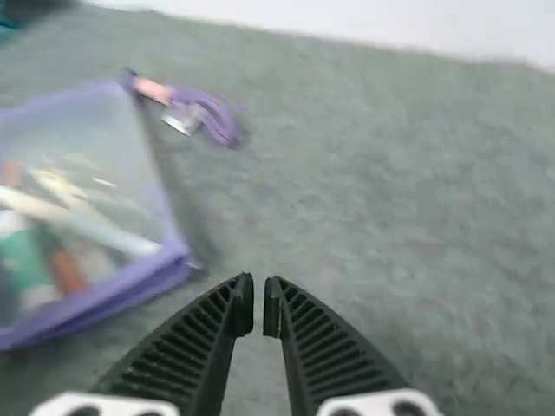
> Who's closer to the camera, the white pen at 79,221 or the point at 405,94?
the white pen at 79,221
> Work out how far the green marker at 26,269 is from the camera's viewpoint.
about 24.9 cm
> What's the extra depth of the small tag at 184,121 beyond the point at 336,310?
about 11.3 cm
> How far is the point at 108,262 from me, looking through this camera?
about 25.4 cm
> Tell me the distance from the viewpoint to the point at 72,158.
about 31.5 cm
> What's the camera depth reading for the point at 16,22?
about 45.6 cm
> Tell which is farther away: the point at 330,213 or the point at 153,105.
the point at 153,105
